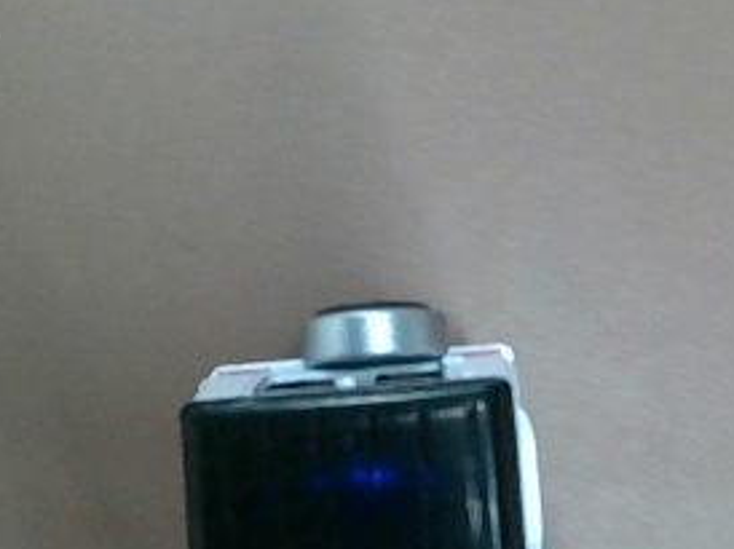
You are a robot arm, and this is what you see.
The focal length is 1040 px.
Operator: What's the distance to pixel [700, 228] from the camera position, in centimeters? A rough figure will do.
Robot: 19
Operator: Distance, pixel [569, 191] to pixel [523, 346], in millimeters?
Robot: 30
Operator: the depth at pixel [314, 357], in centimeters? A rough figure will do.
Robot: 15
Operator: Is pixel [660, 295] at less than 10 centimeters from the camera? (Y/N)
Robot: N
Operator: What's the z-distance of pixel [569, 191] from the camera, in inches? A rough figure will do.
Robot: 7
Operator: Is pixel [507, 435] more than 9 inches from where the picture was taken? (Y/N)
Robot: N
